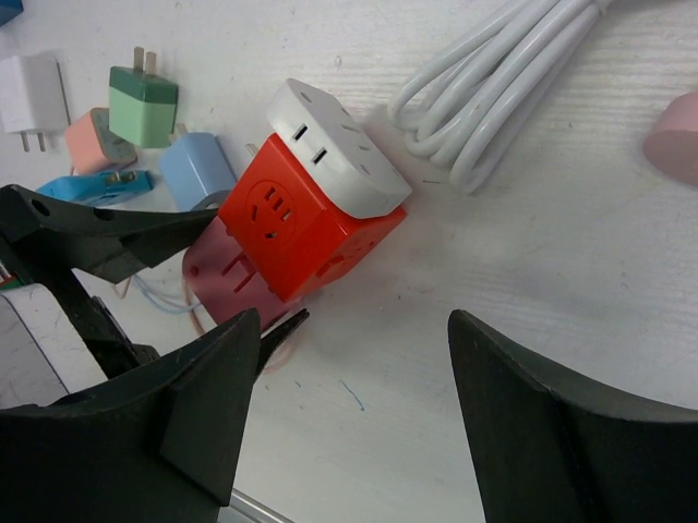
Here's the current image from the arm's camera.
**Question:** the depth at point (267,421)?
**Answer:** 0.324 meters

**Question:** the depth at point (580,331)?
**Answer:** 0.197 meters

**Question:** the depth at point (575,100)?
**Answer:** 0.178 meters

**Question:** the depth at point (245,148)?
**Answer:** 0.273 meters

**Question:** the depth at point (275,213)?
**Answer:** 0.196 meters

**Question:** the depth at point (483,287)?
**Answer:** 0.216 meters

**Question:** From this vantage point, how far off is point (335,495)?
**Answer:** 0.306 meters

**Question:** How far from point (575,100) is point (245,148)?
**Answer:** 0.188 meters

